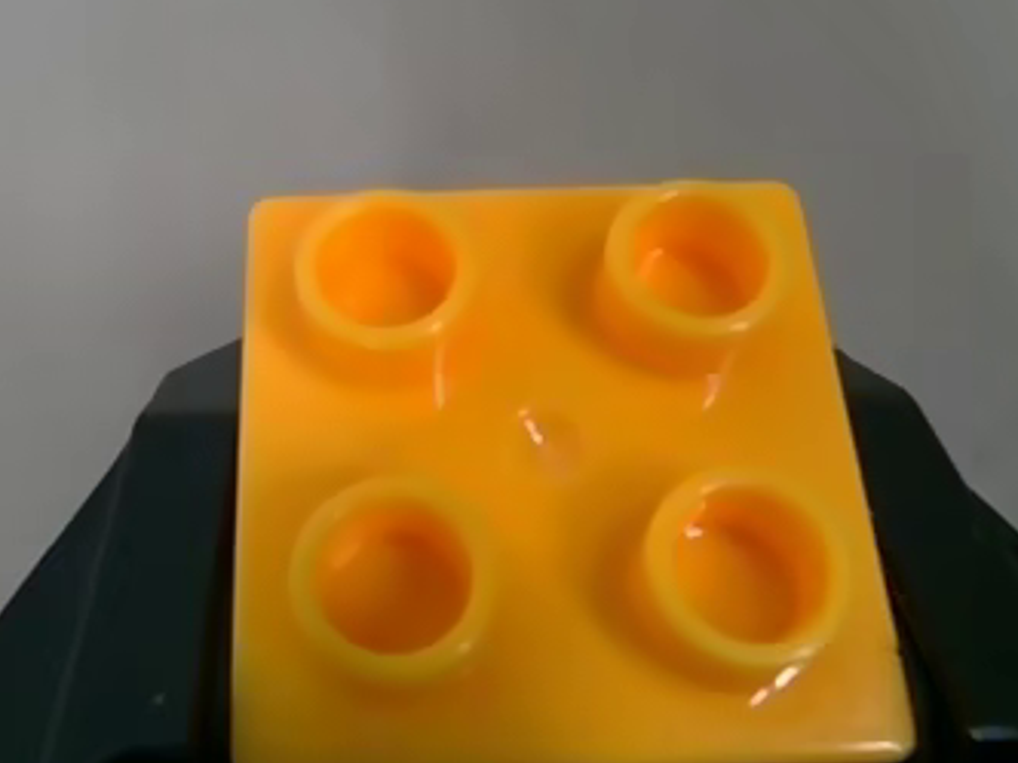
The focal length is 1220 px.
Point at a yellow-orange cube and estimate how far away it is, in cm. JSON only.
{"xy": [556, 568], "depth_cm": 6.4}
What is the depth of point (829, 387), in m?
0.069
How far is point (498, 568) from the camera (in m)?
0.064
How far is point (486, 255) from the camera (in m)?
0.073
